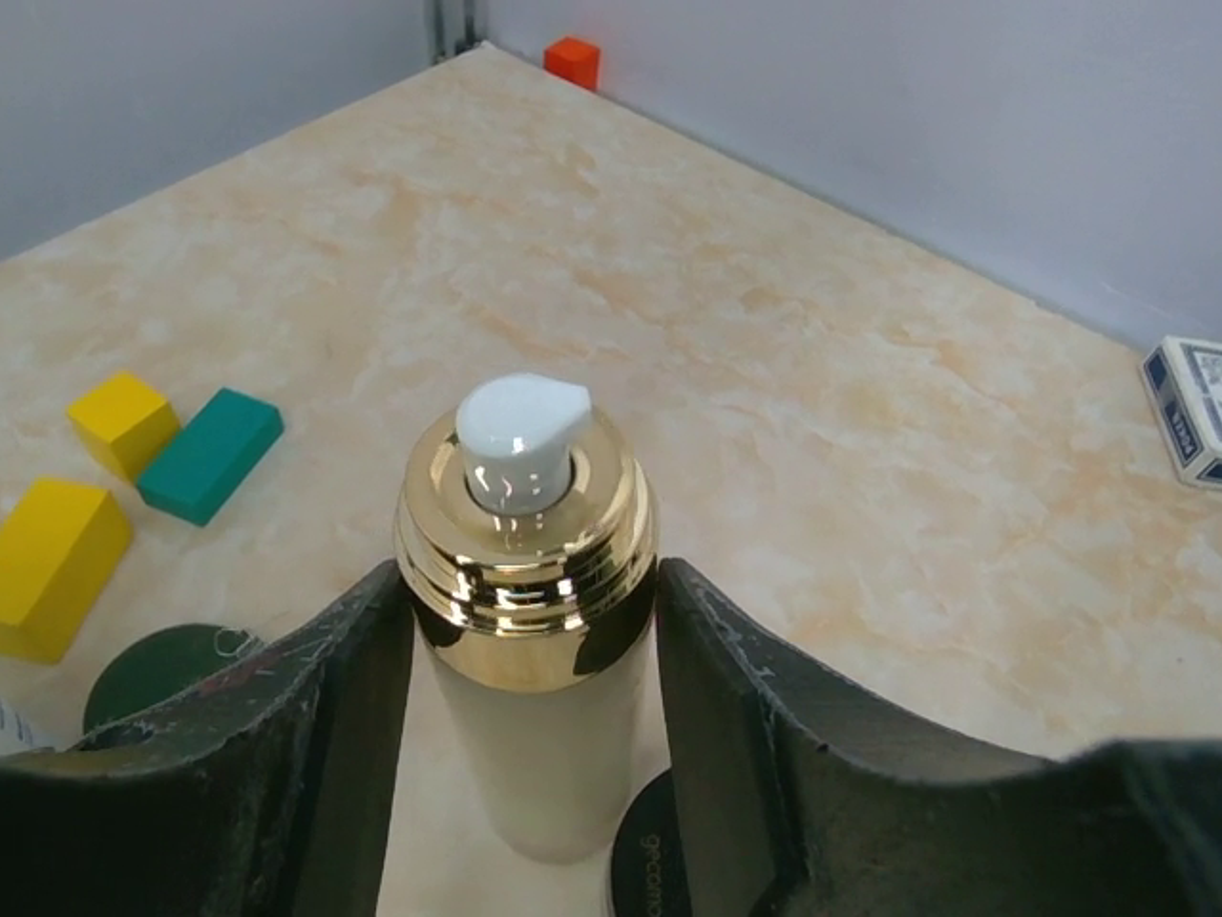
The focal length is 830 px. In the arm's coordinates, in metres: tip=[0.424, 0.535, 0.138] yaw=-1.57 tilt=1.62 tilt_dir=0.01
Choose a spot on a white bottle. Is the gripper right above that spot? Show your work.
White bottle: at (526, 524)
Going straight down, the gripper lands at: (536, 577)
Offset right in the image ≈ -0.002 m
Offset up in the image ≈ -0.011 m, after correcting for the viewing angle (in raw pixels, the point is above the landing spot)
Image right, in the arm's axes = (cos(yaw), sin(yaw)) = (cos(-1.57), sin(-1.57)) = (0.001, -1.000)
Image up, in the arm's axes = (-sin(yaw), cos(yaw)) = (1.000, 0.001)
Move = offset right × image right + offset up × image up = -0.002 × (0.001, -1.000) + (-0.011) × (1.000, 0.001) = (-0.011, 0.002) m
Goal = tip + move = (0.424, 0.535) + (-0.011, 0.002) = (0.413, 0.537) m
Length of the move = √((-0.011)² + 0.002²) = 0.011 m
Lined up (within 0.02 m)? 0.011 < 0.02, so yes
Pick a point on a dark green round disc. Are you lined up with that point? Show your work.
Dark green round disc: at (189, 650)
Going straight down, the gripper lands at: (536, 577)
Offset right in the image ≈ -0.101 m
Offset up in the image ≈ 0.040 m, after correcting for the viewing angle (in raw pixels, the point is below the landing spot)
Image right, in the arm's axes = (cos(yaw), sin(yaw)) = (cos(-1.57), sin(-1.57)) = (0.001, -1.000)
Image up, in the arm's axes = (-sin(yaw), cos(yaw)) = (1.000, 0.001)
Move = offset right × image right + offset up × image up = -0.101 × (0.001, -1.000) + 0.040 × (1.000, 0.001) = (0.040, 0.101) m
Goal = tip + move = (0.424, 0.535) + (0.040, 0.101) = (0.464, 0.636) m
Length of the move = √(0.040² + 0.101²) = 0.109 m
Lined up (within 0.02 m)? 0.109 ≥ 0.02, so no
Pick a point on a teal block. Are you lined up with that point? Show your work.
Teal block: at (189, 482)
Going straight down, the gripper lands at: (536, 577)
Offset right in the image ≈ -0.116 m
Offset up in the image ≈ 0.098 m
Image right, in the arm's axes = (cos(yaw), sin(yaw)) = (cos(-1.57), sin(-1.57)) = (0.001, -1.000)
Image up, in the arm's axes = (-sin(yaw), cos(yaw)) = (1.000, 0.001)
Move = offset right × image right + offset up × image up = -0.116 × (0.001, -1.000) + 0.098 × (1.000, 0.001) = (0.098, 0.116) m
Goal = tip + move = (0.424, 0.535) + (0.098, 0.116) = (0.522, 0.651) m
Length of the move = √(0.098² + 0.116²) = 0.152 m
Lined up (within 0.02 m)? 0.152 ≥ 0.02, so no
